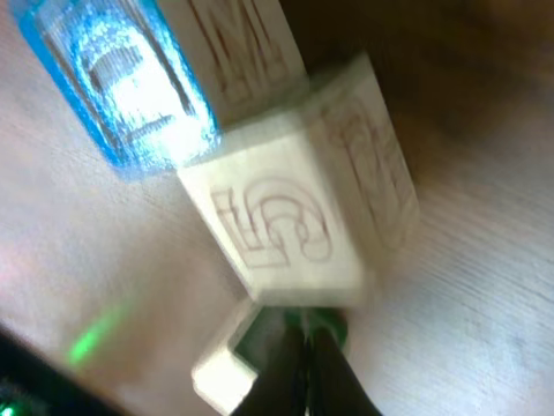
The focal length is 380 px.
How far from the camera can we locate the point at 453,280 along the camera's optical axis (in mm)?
85

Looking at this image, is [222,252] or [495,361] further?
[222,252]

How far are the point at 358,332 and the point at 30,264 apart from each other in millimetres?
184

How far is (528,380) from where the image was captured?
9.0cm

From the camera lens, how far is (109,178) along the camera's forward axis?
0.425ft

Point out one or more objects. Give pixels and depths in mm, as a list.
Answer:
- blue-faced block (113, 81): 59 mm

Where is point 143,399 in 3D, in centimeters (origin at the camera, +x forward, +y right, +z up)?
(25.0, -8.6, -12.5)

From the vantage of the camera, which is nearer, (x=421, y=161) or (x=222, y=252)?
(x=421, y=161)

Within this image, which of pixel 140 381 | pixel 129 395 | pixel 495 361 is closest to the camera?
pixel 495 361

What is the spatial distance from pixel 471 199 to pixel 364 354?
0.216 ft

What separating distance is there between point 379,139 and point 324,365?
1.69 inches

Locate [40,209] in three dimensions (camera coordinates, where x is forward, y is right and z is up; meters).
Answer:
(0.167, -0.100, -0.001)

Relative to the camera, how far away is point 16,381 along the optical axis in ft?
1.035

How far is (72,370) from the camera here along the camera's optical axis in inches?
11.56

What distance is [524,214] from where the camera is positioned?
0.226ft

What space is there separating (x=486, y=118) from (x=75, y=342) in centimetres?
27.0

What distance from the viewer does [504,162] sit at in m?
0.066

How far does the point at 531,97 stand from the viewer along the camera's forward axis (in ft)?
0.191
